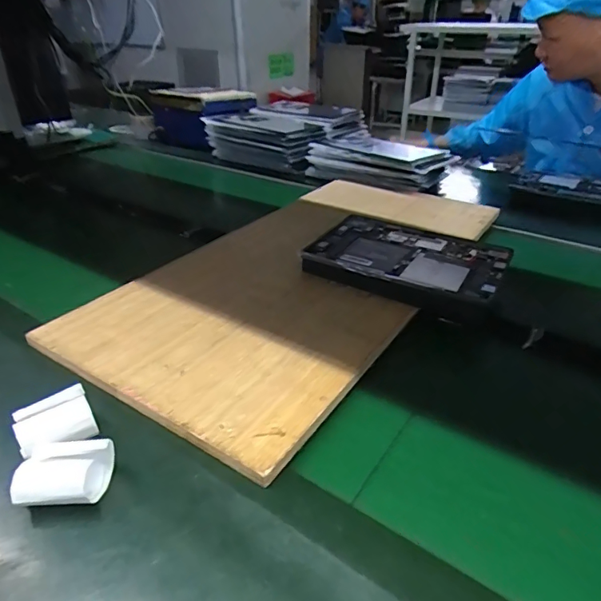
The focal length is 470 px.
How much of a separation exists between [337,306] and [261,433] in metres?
0.224

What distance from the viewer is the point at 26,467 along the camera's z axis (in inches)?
14.60

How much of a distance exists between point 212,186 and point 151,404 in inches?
32.61

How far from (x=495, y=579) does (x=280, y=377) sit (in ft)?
0.800

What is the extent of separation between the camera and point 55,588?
32.4 centimetres

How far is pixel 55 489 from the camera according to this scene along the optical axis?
1.170 feet

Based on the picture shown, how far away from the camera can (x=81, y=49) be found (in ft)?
4.969

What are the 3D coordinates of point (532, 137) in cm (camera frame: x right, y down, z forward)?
(56.3, -39.4, 113.4)

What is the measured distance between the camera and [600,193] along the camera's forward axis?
0.944 metres

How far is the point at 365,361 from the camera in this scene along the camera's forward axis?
1.636 ft

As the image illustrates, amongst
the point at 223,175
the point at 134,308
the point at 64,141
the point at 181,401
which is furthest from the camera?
the point at 64,141

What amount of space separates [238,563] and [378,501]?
0.121 meters

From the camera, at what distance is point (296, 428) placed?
0.410 m

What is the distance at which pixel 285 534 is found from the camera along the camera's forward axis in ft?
1.124

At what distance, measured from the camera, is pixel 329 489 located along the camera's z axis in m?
0.382

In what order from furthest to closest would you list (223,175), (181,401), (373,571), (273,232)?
(223,175) > (273,232) > (181,401) > (373,571)

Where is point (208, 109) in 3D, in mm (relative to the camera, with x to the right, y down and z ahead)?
(-243, -504, 1233)

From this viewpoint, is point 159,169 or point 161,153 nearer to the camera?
point 159,169

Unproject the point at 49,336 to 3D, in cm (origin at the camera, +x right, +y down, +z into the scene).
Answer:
(-28.4, 4.1, 53.1)

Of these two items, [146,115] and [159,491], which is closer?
[159,491]

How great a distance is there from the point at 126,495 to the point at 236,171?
0.917 m

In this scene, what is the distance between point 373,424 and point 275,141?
82.7cm

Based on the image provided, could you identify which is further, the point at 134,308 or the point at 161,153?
the point at 161,153
